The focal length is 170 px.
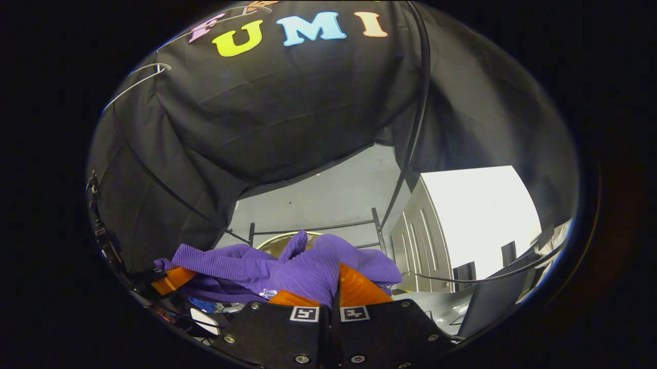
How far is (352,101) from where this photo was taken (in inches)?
36.47

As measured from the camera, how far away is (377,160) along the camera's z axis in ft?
3.936

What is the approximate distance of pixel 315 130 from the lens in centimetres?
101.0

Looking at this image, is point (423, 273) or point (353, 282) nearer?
point (353, 282)

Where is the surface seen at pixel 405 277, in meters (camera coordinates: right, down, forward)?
(0.311, 0.411, 0.527)

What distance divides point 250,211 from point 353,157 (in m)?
0.901

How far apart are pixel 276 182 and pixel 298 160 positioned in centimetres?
26.3

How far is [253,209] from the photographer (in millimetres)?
1065

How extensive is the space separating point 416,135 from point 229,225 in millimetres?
1221

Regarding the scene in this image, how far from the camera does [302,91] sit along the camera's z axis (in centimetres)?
79.0

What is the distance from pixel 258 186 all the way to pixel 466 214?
4.181 feet

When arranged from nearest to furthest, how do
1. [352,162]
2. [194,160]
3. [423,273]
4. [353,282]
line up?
1. [353,282]
2. [423,273]
3. [194,160]
4. [352,162]

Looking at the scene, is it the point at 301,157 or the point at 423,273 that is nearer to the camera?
the point at 423,273

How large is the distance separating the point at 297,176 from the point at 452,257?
114.0 cm

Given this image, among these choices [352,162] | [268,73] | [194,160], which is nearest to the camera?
[268,73]

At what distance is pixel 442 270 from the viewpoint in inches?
10.95

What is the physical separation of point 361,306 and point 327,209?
92.0 cm

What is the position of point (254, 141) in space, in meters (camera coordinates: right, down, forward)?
(-0.469, -0.341, 0.928)

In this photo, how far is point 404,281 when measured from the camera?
53.2 centimetres

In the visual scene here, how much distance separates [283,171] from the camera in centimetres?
117.3

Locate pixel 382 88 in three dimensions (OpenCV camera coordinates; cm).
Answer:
(36.6, -77.1, 88.5)

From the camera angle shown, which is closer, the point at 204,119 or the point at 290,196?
the point at 204,119

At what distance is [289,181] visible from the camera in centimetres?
119.2
